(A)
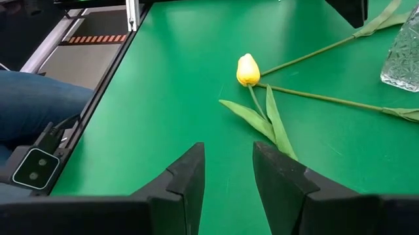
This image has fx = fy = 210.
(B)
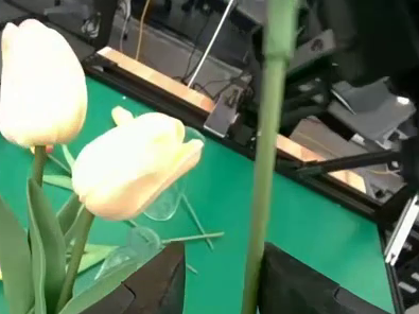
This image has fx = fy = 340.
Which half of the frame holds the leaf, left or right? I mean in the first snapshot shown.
right

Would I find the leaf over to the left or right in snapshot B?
left

